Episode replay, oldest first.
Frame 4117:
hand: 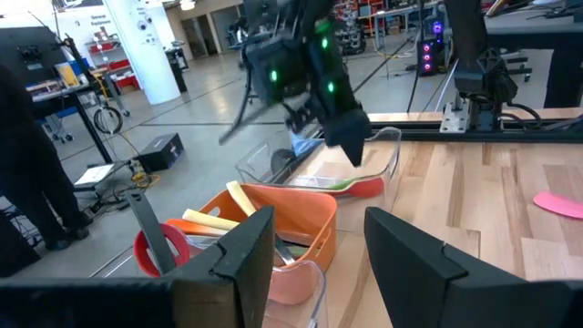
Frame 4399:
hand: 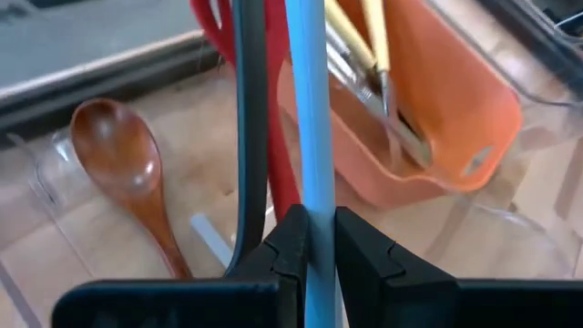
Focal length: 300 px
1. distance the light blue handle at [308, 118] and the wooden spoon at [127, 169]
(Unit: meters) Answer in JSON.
{"answer_m": 0.14}
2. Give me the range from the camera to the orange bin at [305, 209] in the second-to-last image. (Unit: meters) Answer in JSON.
{"answer_m": 0.44}
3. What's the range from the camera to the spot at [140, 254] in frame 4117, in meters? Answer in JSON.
{"answer_m": 0.35}
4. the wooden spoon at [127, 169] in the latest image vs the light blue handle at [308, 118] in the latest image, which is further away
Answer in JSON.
{"answer": "wooden spoon"}
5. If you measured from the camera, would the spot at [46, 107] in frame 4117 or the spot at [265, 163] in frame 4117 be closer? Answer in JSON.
{"answer": "spot at [265, 163] in frame 4117"}
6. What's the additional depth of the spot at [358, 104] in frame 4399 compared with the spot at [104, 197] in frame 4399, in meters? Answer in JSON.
{"answer_m": 0.07}
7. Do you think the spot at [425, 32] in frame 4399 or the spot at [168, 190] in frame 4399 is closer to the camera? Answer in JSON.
{"answer": "spot at [168, 190] in frame 4399"}
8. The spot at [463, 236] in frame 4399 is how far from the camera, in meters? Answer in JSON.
{"answer_m": 0.26}
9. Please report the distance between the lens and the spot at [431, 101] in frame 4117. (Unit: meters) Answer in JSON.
{"answer_m": 3.07}
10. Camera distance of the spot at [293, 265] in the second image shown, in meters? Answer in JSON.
{"answer_m": 0.06}
